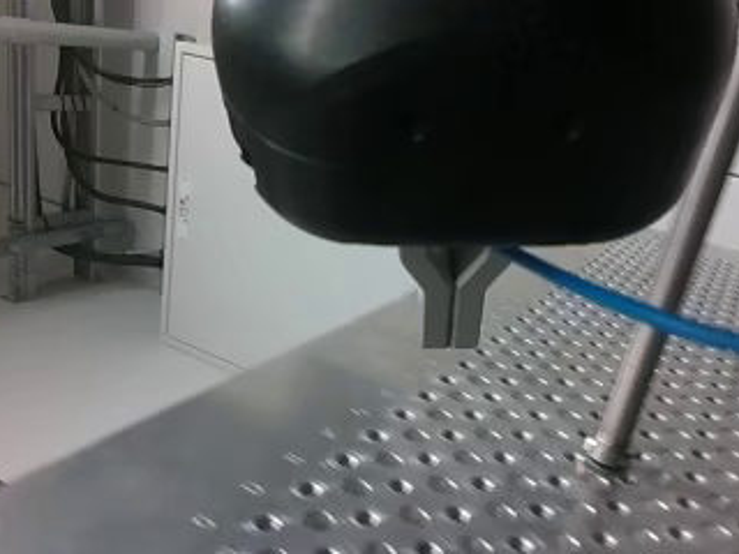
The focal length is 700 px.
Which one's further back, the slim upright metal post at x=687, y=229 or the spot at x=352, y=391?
the spot at x=352, y=391
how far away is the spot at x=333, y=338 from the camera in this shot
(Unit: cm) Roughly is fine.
Depth: 31 cm.
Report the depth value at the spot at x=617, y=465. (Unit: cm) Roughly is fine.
I'd say 25 cm.
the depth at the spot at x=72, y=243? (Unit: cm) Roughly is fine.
Somewhere near 193 cm.
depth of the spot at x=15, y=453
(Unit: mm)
1275 mm.
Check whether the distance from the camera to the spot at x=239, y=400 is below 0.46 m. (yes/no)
yes
